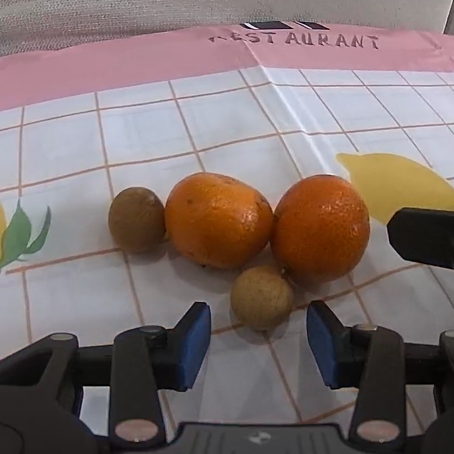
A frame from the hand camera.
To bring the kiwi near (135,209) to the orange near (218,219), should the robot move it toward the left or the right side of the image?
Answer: Right
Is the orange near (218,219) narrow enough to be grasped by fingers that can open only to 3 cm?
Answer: No
